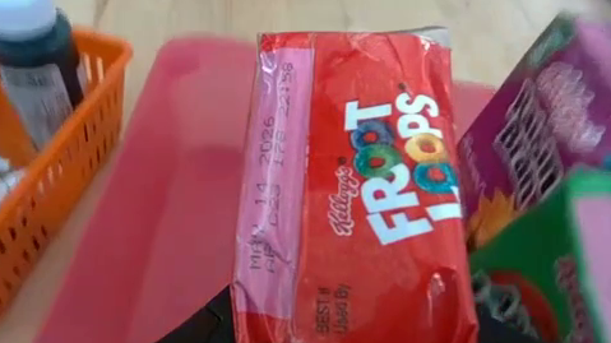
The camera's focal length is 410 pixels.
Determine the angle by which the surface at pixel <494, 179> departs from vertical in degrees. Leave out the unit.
2
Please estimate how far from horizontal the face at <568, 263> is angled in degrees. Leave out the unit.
83
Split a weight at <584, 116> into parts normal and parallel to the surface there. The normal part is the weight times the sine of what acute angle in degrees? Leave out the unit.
33
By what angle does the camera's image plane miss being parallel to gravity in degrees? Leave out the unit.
50
